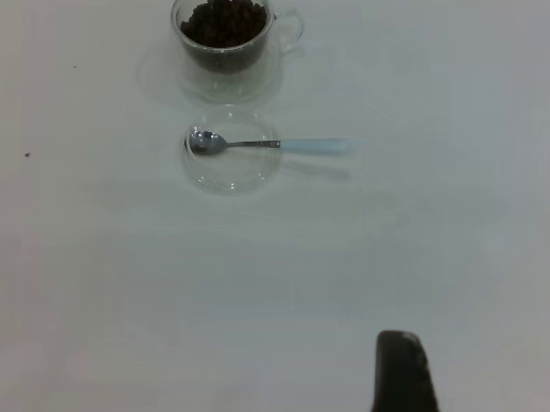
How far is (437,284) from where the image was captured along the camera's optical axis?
0.51 metres

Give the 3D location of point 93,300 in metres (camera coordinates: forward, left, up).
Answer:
(0.504, 0.139, -0.073)

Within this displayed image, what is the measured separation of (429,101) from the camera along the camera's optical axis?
60.2 centimetres

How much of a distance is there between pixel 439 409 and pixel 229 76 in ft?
1.06

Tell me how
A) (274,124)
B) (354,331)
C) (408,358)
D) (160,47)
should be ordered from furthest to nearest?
1. (160,47)
2. (274,124)
3. (354,331)
4. (408,358)

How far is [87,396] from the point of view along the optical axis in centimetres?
46.7

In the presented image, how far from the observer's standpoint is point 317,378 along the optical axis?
47.0 centimetres

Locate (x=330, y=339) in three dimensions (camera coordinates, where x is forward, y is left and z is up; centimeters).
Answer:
(48.4, -4.2, -9.9)

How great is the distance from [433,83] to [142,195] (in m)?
0.29

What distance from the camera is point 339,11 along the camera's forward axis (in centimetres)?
66.5

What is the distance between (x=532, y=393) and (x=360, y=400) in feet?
0.40

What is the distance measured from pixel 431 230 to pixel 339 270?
8.5 centimetres

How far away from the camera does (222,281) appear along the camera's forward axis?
51.0 centimetres

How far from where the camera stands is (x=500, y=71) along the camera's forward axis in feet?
2.03

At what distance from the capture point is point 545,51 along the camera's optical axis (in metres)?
0.63

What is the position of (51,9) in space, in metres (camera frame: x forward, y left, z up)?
(0.672, 0.228, 0.202)

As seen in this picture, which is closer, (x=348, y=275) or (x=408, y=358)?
(x=408, y=358)

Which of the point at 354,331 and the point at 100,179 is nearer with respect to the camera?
the point at 354,331

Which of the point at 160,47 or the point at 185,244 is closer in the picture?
the point at 185,244

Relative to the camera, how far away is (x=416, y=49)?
0.64 metres

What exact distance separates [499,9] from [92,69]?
41.3 centimetres

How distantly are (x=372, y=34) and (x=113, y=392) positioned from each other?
1.353ft

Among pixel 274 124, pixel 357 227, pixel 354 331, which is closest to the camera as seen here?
pixel 354 331
